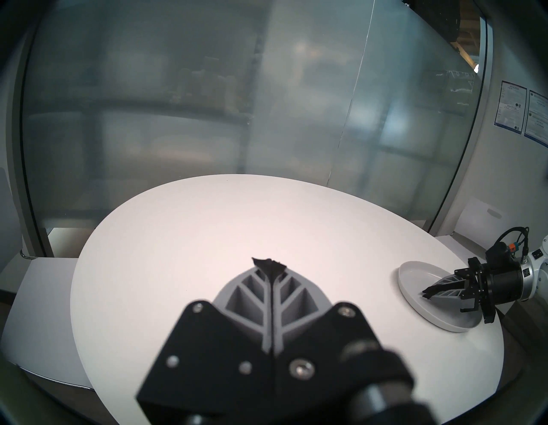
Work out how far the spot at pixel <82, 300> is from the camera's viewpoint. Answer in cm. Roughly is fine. 22
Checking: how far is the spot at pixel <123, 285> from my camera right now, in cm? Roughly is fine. 26
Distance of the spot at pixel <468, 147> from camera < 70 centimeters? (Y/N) N.
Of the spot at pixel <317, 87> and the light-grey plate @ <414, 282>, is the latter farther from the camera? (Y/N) N.
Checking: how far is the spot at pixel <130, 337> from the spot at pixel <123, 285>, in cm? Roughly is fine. 8
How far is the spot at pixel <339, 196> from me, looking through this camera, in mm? 818
